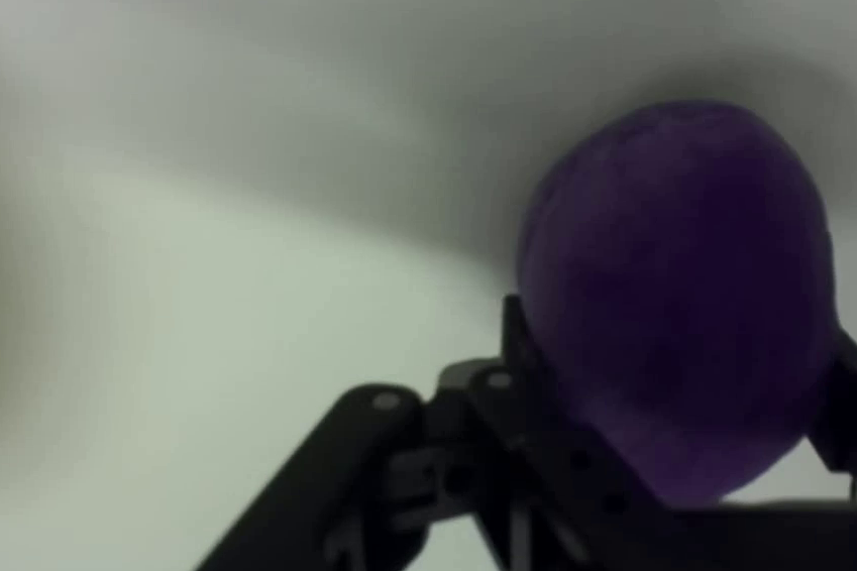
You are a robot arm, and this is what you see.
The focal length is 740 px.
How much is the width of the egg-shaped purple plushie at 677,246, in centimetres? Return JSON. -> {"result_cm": 5.8}
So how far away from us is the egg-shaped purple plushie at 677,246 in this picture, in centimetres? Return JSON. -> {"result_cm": 13.1}
